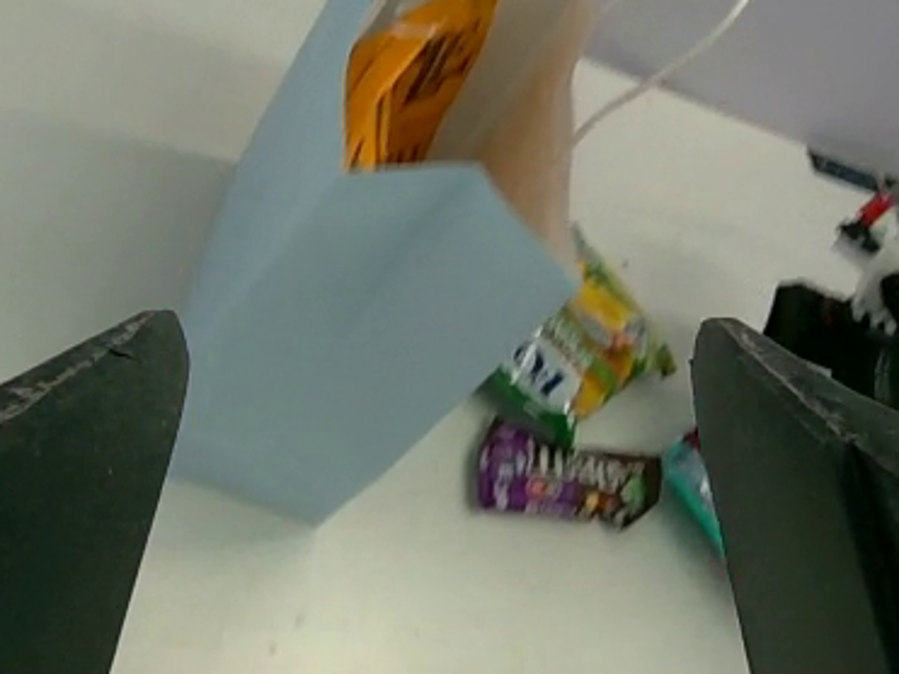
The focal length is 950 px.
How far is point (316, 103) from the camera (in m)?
0.366
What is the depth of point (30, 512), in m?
0.100
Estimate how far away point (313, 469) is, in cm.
45.9
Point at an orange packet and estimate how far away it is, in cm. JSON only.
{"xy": [408, 56], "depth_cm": 35.5}
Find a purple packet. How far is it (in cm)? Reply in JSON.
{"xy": [531, 476], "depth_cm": 57.7}
